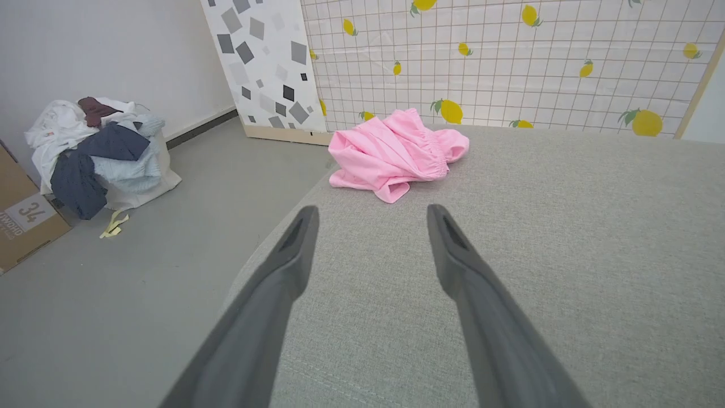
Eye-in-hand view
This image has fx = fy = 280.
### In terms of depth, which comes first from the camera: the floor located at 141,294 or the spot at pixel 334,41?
floor located at 141,294

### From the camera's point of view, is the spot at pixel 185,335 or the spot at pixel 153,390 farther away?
spot at pixel 185,335

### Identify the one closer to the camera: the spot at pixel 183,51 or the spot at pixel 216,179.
spot at pixel 216,179

